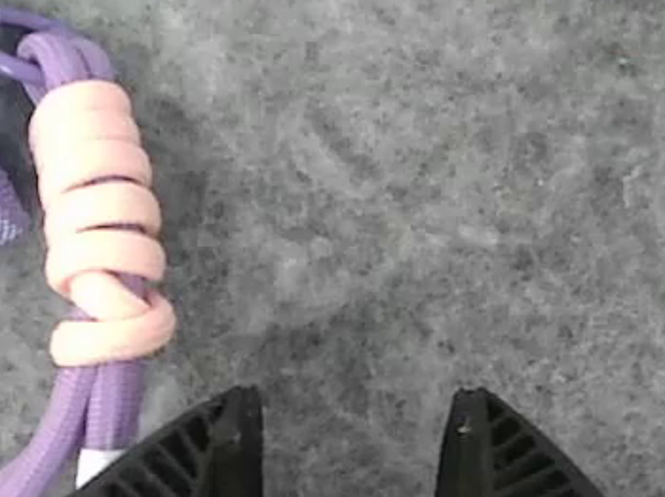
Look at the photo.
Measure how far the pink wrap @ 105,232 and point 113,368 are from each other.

0.8 in.

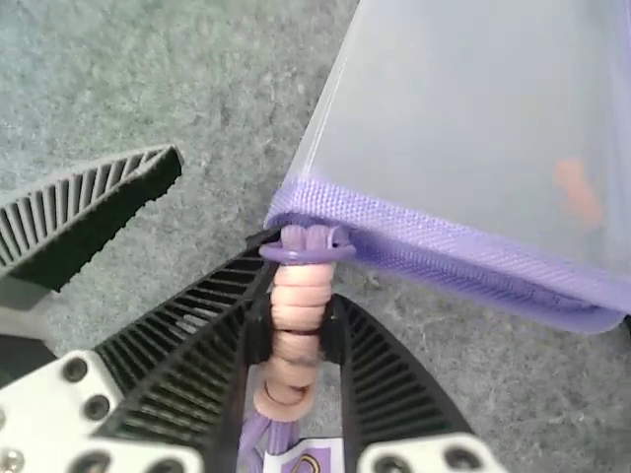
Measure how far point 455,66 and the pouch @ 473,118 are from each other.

1.2 in.

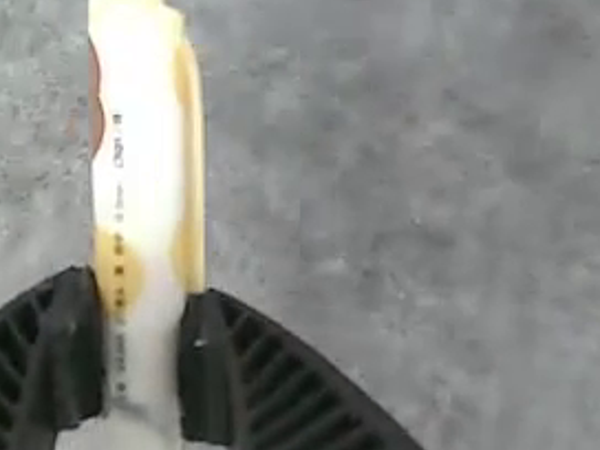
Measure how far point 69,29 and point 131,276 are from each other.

2.8 in.

